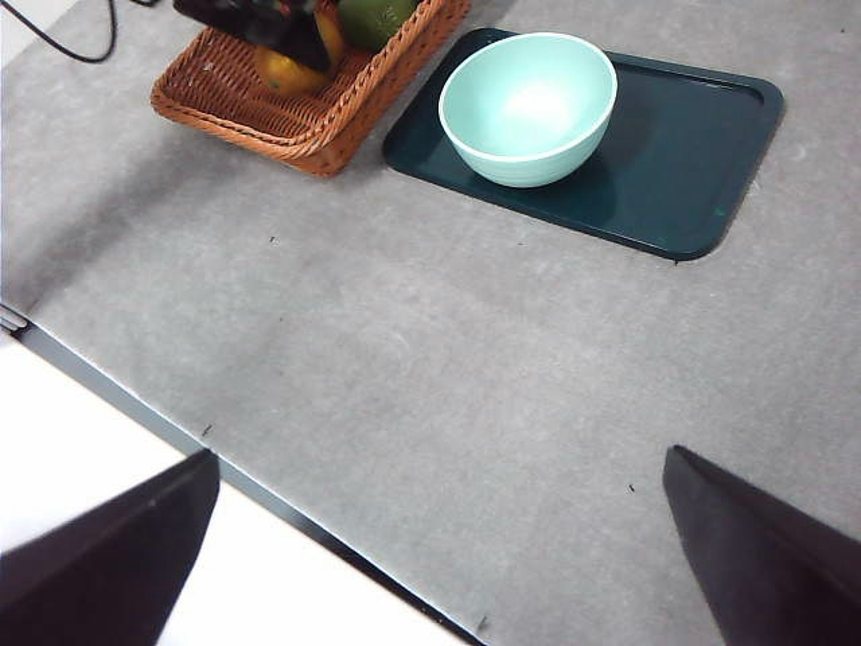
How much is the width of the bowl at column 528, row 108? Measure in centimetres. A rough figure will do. The estimated width of the bowl at column 528, row 108 is 12 centimetres.
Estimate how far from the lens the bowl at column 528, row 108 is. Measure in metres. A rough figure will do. From the viewpoint of this photo, the bowl at column 528, row 108 is 0.47 metres away.
